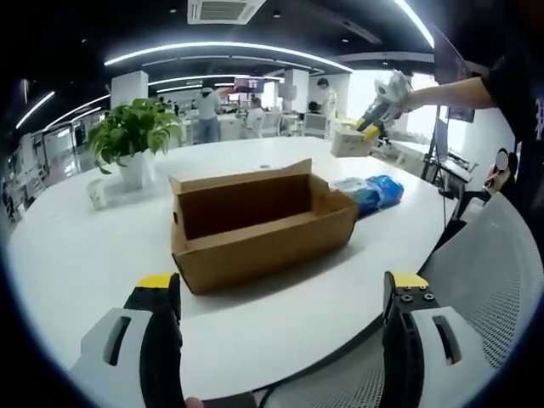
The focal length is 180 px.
Which is farther from the spot the photo was taken from, the potted plant @ (132, 132) or the surface at (417, 189)? Format: JSON
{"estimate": "surface at (417, 189)"}

Which is farther from the spot the photo was taken from, the brown cardboard shoe box @ (255, 225) or the surface at (319, 111)? Format: JSON
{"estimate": "surface at (319, 111)"}

Which is farther from the spot the photo was taken from, the surface at (191, 59) or the pack @ (351, 142)? Format: JSON
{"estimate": "surface at (191, 59)"}

Which is farther from the spot the photo was taken from, the surface at (201, 71) or the surface at (172, 292)? Format: JSON
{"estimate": "surface at (201, 71)"}

